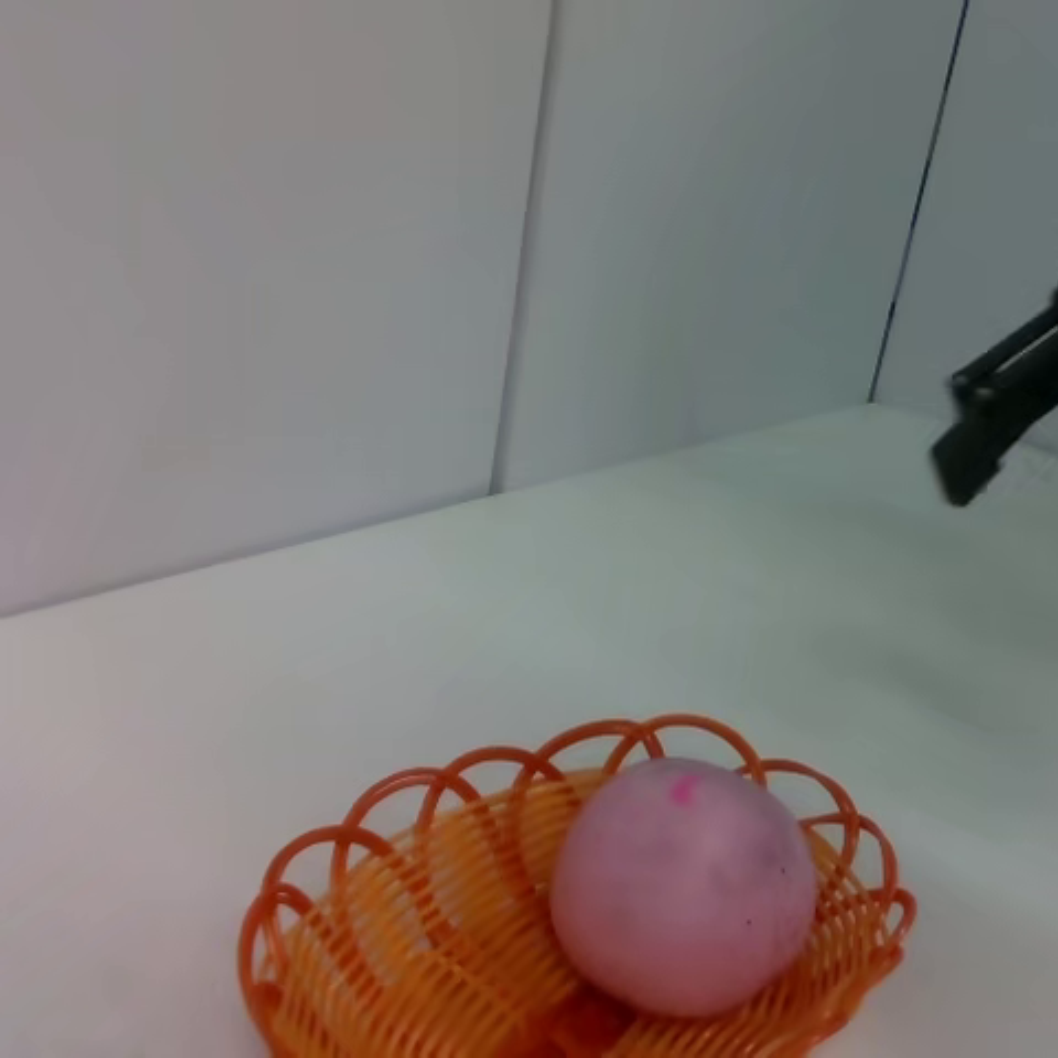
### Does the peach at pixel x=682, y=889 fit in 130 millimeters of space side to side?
Yes

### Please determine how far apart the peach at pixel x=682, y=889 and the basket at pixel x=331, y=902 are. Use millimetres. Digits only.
78

